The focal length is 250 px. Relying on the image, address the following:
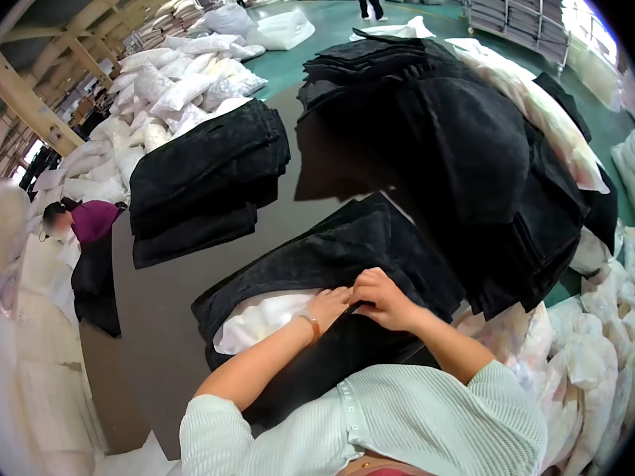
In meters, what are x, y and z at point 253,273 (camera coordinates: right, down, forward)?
(-0.130, 0.073, 0.487)

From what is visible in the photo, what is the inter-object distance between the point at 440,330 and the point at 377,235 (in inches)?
9.19

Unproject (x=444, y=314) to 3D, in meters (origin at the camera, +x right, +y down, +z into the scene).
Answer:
(0.276, 0.160, 0.458)

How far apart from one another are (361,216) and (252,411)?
0.510 m

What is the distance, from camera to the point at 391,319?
1.117 ft

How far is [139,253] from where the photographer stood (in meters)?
0.766

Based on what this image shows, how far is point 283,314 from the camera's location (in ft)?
1.438

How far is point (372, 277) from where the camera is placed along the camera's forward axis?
373 millimetres

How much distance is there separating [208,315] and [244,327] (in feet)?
0.384

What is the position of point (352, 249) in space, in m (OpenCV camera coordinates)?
(0.069, 0.023, 0.477)

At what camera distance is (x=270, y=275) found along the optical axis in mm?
466

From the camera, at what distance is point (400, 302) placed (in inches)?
13.88

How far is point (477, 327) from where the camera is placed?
2.958ft

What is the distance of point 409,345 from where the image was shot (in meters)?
0.464

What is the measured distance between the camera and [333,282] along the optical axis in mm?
459
